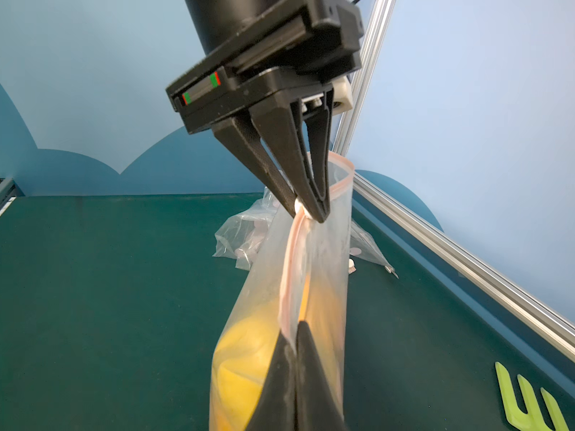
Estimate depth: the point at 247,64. 4.6 in.
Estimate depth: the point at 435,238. 18.9 in.
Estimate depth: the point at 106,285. 12.8 in.
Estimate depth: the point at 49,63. 15.4 in.
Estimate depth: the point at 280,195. 6.2 in.
